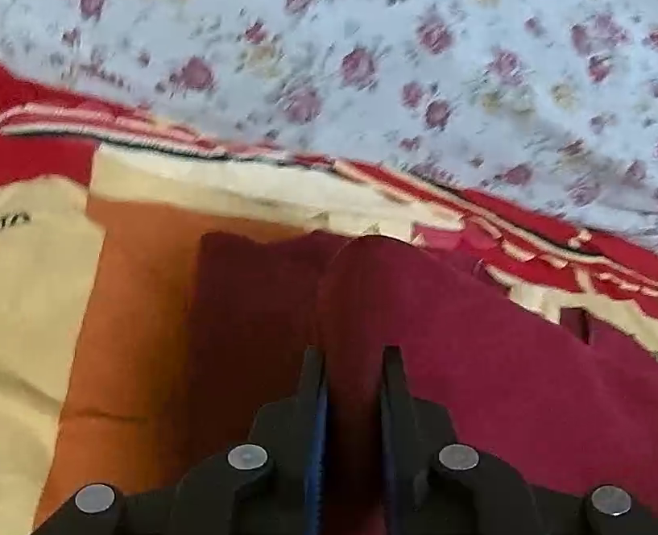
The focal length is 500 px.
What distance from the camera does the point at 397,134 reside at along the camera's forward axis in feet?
1.171

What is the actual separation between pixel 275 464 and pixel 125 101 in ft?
1.050

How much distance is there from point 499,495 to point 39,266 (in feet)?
0.844

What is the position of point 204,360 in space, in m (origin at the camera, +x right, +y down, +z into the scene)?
(-0.057, 0.042, 0.217)

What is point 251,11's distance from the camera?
30.0 centimetres

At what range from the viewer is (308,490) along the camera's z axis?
7.9cm

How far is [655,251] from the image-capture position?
455mm

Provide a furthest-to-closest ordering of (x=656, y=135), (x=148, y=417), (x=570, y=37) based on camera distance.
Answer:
(x=656, y=135) → (x=570, y=37) → (x=148, y=417)

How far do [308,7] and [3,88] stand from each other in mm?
235

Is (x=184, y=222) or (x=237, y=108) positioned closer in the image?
(x=184, y=222)

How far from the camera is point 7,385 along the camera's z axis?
197 millimetres

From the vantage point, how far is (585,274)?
0.392 metres

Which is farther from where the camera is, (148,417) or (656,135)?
(656,135)

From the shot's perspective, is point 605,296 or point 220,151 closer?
point 220,151

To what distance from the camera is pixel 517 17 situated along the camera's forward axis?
324 mm

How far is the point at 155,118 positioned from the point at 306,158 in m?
0.117

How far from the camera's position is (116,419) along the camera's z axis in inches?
8.42

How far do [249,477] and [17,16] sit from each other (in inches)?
14.20

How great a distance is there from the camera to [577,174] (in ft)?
1.255

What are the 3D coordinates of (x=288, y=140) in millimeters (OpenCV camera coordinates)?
(-30, -93, 355)

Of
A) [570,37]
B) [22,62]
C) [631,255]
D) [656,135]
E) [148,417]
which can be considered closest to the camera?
[148,417]

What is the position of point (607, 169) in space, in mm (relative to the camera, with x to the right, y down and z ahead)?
(241, -82, 376)

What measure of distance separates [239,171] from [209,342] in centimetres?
14.9
